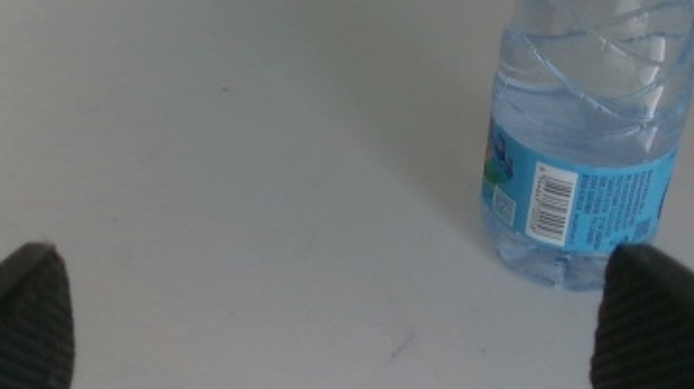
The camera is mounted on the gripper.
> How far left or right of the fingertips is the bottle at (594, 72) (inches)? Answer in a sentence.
In the left-right direction, the bottle at (594, 72) is displaced from the claw by 3.5 in to the right.
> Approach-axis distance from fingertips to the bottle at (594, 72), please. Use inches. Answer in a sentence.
Along the gripper's pointing direction, the bottle at (594, 72) lies ahead of the fingertips by 6.2 in.
